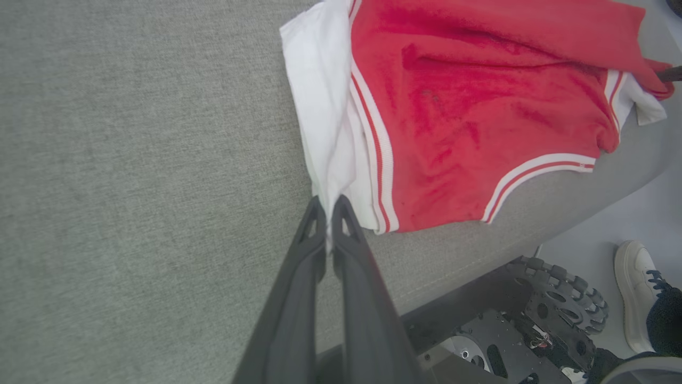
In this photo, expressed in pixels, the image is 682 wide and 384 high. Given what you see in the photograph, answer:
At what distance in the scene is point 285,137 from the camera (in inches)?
6.33

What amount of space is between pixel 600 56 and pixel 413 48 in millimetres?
193

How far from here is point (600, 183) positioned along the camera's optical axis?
0.25 meters

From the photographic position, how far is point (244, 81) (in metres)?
0.16

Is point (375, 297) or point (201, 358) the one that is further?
point (201, 358)

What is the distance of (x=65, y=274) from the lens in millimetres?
123

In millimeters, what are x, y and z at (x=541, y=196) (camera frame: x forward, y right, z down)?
(224, 177, 10)

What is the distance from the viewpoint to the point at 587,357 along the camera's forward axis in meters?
0.40

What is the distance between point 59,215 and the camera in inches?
4.89

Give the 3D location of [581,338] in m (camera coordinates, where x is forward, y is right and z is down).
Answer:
(0.413, 0.406, 0.260)

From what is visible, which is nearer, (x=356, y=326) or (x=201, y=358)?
(x=356, y=326)

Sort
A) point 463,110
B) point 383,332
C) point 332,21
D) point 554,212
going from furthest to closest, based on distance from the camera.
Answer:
point 554,212
point 463,110
point 332,21
point 383,332

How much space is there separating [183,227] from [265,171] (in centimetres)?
5.3

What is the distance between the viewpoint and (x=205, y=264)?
0.14 metres

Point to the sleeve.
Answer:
(319, 106)

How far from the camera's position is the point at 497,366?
0.41 m

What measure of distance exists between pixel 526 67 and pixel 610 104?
0.383 ft

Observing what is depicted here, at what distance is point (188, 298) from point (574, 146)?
0.32 metres
